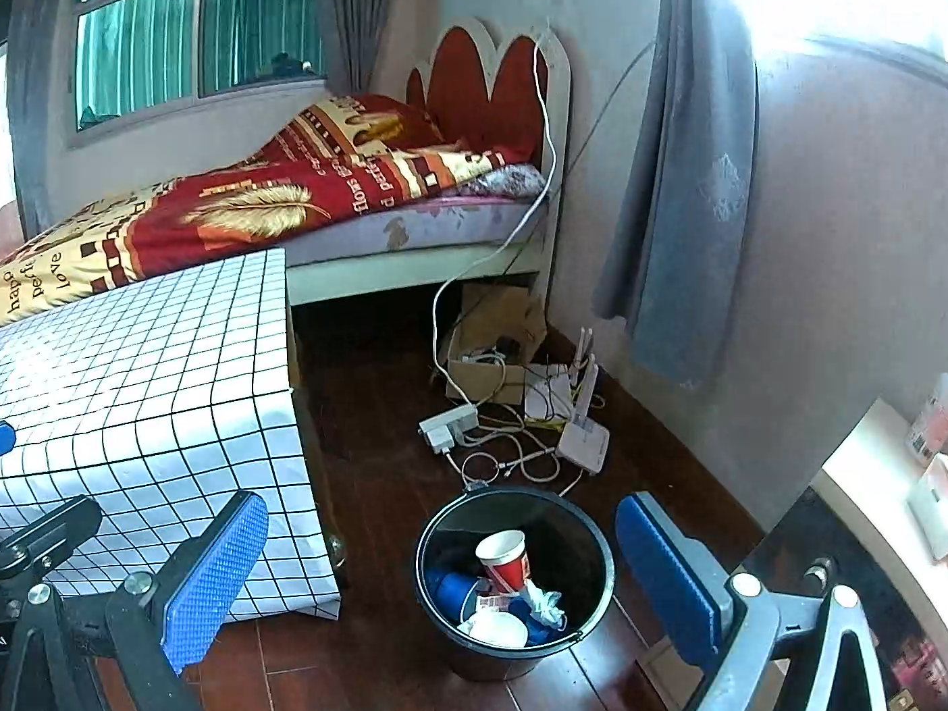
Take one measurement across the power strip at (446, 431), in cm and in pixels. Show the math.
Real size ≈ 12.7 cm
Opposite edges: (427, 440), (477, 418)
Size in the image = sqrt((477 - 427)^2 + (440 - 418)^2) = 55 px
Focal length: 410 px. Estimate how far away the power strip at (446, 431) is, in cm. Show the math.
Depth = focal length * real size / size in the image = 410 * 12.7 / 55 = 94.7 cm
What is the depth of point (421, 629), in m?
0.58
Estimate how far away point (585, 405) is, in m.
0.94
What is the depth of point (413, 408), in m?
1.04
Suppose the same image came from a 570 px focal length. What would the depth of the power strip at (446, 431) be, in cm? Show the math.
Depth = focal length * real size / size in the image = 570 * 12.7 / 55 = 131.6 cm
